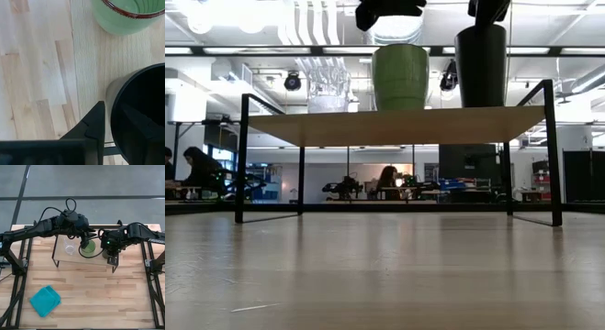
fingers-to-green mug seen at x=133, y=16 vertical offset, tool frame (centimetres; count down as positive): -6.3
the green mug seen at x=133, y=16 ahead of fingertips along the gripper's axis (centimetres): 3.8
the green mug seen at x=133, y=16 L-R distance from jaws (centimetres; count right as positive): +1.6
